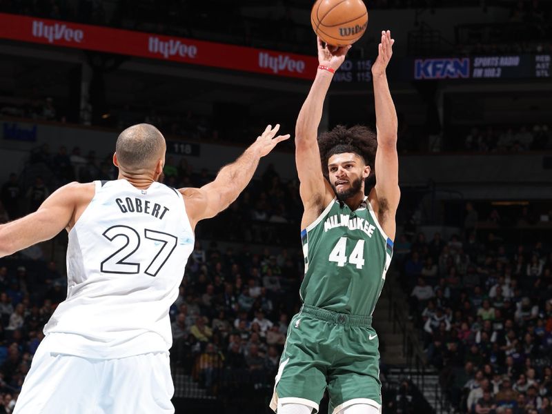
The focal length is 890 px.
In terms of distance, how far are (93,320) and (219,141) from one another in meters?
22.6

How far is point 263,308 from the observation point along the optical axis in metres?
19.2

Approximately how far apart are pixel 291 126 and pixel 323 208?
81.1ft

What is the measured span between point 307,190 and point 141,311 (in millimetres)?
2028

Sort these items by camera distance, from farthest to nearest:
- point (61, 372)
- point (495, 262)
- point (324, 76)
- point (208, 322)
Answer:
point (495, 262)
point (208, 322)
point (324, 76)
point (61, 372)

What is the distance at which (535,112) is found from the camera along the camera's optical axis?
30.0 metres

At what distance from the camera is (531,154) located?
88.5 ft

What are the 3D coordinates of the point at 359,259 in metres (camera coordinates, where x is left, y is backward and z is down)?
(-0.55, -5.80, 0.34)

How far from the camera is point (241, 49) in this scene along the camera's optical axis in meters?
25.2

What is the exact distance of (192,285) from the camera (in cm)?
1922

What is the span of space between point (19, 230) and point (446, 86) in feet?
81.5

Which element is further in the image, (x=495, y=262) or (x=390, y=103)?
(x=495, y=262)

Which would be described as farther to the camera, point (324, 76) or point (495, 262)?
point (495, 262)

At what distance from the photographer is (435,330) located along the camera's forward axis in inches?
768

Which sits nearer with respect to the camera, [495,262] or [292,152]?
[495,262]

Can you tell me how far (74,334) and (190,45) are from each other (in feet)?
69.5

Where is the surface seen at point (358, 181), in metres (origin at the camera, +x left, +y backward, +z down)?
(-0.56, -6.07, -0.17)

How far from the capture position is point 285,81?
92.7 ft

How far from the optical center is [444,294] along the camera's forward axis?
2083 centimetres

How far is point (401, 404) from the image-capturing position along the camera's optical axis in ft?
54.2

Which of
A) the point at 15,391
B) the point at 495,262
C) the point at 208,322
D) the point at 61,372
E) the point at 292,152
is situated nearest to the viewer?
the point at 61,372

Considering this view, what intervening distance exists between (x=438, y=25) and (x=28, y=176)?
13.9 metres

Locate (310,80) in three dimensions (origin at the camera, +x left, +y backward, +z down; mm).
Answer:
(-1050, -26719, -3816)
